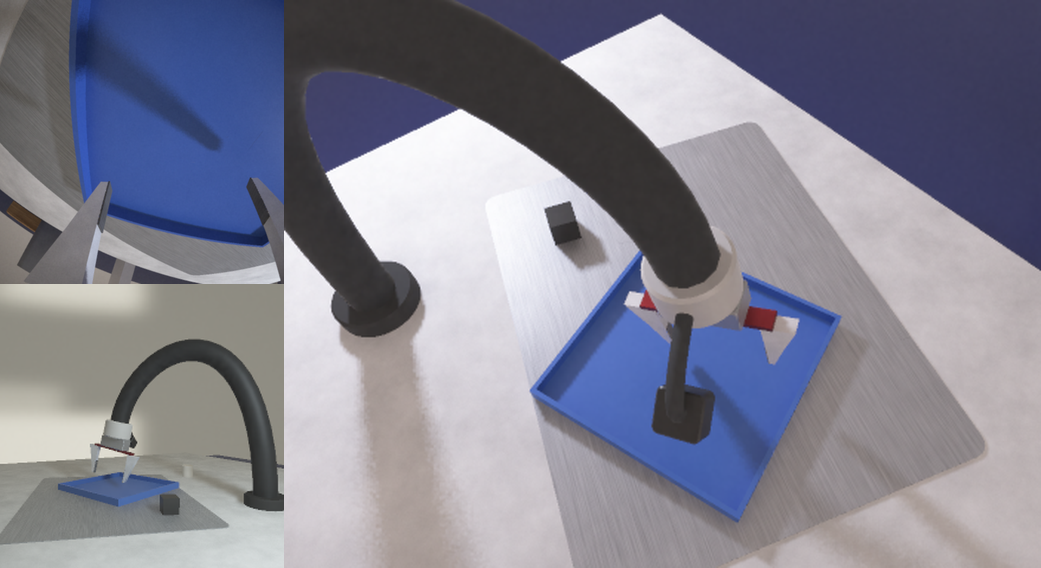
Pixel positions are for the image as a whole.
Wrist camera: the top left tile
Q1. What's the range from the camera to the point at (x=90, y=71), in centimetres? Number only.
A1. 11.2

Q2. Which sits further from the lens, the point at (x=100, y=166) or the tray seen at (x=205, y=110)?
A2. point at (x=100, y=166)

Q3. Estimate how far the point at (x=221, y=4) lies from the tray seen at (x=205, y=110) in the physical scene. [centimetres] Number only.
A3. 6.3

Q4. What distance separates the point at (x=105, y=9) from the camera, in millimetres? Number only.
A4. 86

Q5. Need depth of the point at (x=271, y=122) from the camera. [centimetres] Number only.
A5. 10.0

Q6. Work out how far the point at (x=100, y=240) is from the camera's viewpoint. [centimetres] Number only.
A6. 31.2

